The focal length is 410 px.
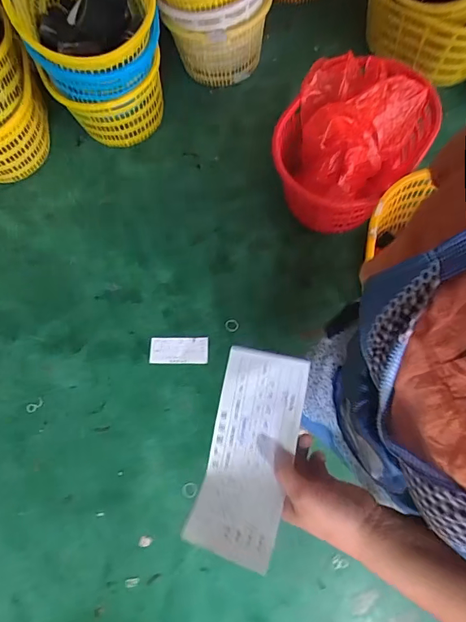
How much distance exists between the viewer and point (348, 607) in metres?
1.206

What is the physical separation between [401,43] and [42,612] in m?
2.369

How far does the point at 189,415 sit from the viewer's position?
140.6cm

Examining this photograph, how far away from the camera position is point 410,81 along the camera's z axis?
4.501 feet

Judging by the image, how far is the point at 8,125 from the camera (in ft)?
5.011

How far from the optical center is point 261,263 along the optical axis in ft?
5.104

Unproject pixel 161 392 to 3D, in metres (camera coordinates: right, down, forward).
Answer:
(-0.254, 0.287, 1.444)

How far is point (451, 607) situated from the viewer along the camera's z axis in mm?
338

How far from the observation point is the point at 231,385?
1.513ft

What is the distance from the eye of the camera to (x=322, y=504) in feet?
1.243

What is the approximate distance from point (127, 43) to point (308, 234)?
89.4 centimetres

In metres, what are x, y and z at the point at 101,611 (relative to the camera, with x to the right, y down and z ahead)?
(-0.398, 0.911, 1.237)

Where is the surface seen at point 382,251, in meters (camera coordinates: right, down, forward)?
(0.518, -0.207, 1.419)

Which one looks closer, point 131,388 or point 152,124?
point 131,388

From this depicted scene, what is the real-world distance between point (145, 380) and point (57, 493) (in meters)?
0.457

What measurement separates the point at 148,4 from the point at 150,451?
1573mm

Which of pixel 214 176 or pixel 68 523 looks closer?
pixel 68 523

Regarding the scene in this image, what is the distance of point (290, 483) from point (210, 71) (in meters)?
1.834

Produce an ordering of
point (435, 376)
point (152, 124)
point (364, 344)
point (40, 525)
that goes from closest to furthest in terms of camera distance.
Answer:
point (435, 376) → point (364, 344) → point (40, 525) → point (152, 124)

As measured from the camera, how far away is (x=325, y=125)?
1.384 meters

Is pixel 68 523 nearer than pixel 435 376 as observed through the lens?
No

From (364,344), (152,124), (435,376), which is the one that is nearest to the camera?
(435,376)

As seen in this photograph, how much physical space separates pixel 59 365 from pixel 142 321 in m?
0.344
